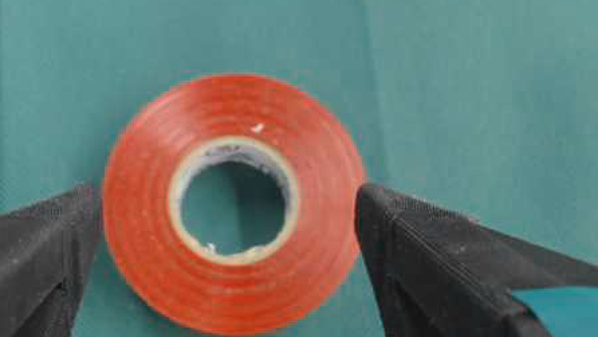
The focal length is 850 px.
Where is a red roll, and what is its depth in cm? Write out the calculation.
Position in the image: (255, 120)
Edges: (220, 335), (243, 75)
Span in pixels = sqrt((243 - 220)**2 + (335 - 75)**2) = 261 px
Physical span ~ 7.3 cm
Depth = focal length * physical span / span in pixels = 850 * 7.3 / 261 = 23.8 cm
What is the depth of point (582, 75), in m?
0.262
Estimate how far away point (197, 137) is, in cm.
23.9
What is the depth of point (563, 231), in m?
0.250
